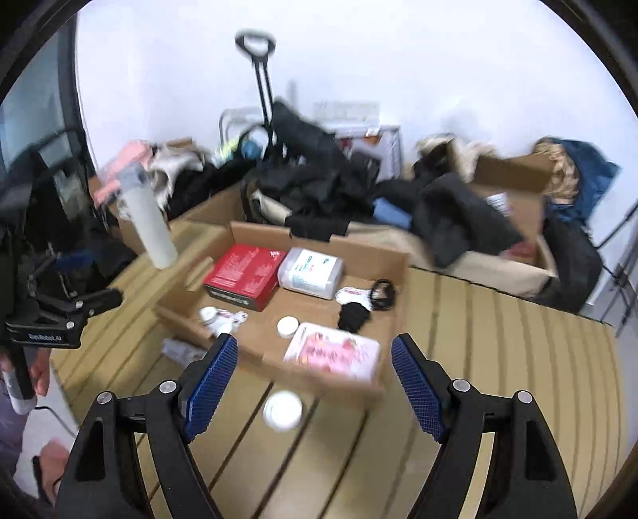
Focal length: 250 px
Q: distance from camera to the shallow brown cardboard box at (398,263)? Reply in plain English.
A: Roughly 33.5 centimetres from the viewpoint.
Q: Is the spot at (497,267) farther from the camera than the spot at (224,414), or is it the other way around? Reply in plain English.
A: The spot at (497,267) is deeper.
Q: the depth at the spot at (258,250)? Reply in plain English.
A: Close to 40.0 centimetres.
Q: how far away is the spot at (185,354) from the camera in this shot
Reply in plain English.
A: Depth: 27.4 centimetres.
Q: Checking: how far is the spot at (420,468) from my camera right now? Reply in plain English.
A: About 17.6 centimetres.
